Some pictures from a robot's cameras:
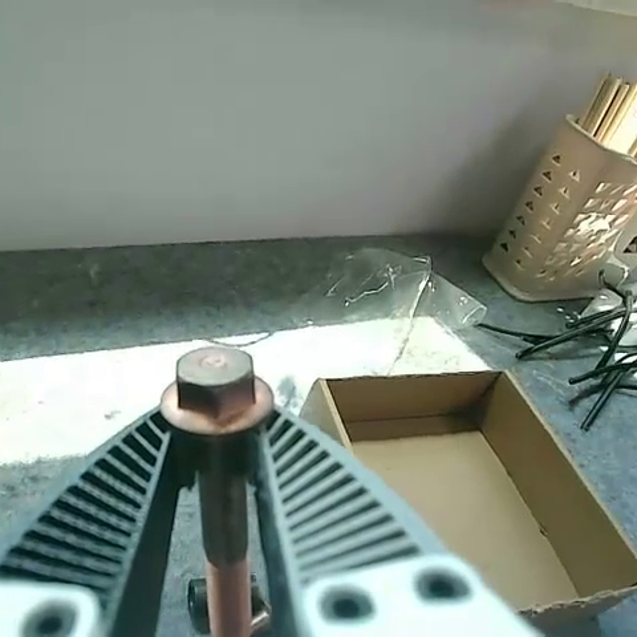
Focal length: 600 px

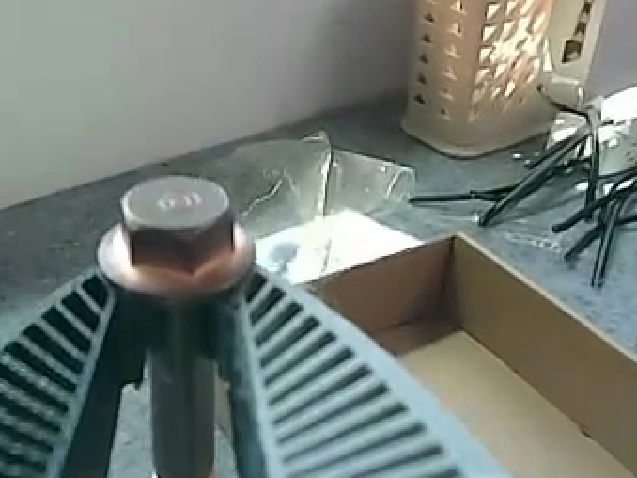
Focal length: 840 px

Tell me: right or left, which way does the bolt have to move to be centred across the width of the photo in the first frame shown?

right

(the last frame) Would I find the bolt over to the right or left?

left

